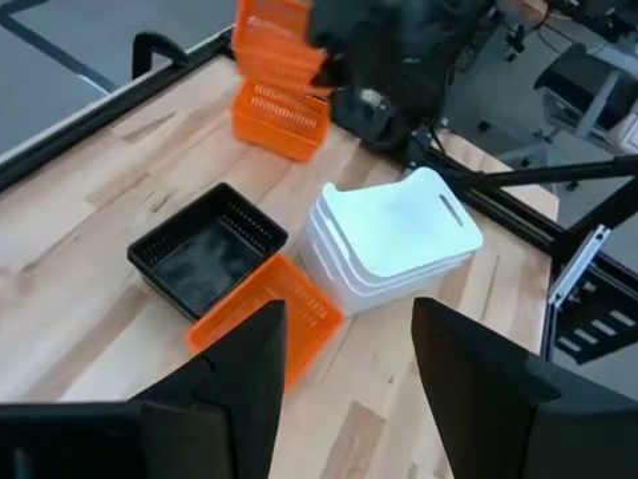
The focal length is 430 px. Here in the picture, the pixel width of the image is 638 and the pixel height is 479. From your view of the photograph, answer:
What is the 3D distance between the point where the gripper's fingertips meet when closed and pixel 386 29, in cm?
34.3

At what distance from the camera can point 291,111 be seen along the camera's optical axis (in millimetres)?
754

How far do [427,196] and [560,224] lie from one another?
1.390ft

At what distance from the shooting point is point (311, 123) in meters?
0.761

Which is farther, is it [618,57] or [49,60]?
[618,57]

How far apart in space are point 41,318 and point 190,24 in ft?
7.501

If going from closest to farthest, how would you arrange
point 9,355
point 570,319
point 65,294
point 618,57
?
point 9,355, point 65,294, point 570,319, point 618,57

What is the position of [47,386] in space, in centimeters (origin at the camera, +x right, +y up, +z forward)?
(-26.7, -14.4, 41.2)

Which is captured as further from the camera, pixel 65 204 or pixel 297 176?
pixel 297 176

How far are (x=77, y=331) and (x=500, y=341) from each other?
0.478 metres

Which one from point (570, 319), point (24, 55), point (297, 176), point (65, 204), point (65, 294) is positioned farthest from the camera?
point (24, 55)

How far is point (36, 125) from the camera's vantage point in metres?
1.599

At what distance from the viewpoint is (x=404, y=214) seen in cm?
57.0

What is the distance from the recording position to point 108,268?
0.504 meters

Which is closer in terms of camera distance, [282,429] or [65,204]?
[282,429]

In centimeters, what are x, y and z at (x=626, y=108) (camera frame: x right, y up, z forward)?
(151.8, 64.6, 214.1)

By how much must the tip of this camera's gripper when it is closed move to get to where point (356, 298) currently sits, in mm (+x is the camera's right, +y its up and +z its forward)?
(38, -51, 409)

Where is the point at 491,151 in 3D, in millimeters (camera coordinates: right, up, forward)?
(1011, 519, 2549)

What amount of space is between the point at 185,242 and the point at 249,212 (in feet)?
0.299

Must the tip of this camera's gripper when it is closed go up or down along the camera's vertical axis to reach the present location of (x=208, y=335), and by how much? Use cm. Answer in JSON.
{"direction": "down", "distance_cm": 8.9}

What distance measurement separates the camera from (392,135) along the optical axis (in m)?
0.779

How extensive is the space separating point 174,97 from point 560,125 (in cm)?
232.0

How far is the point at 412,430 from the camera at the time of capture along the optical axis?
522 millimetres

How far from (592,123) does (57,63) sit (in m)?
2.557

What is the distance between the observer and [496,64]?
10.779ft

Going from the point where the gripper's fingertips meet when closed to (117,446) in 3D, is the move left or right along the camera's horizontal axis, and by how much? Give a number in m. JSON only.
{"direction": "left", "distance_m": 0.025}

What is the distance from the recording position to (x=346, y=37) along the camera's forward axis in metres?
0.431
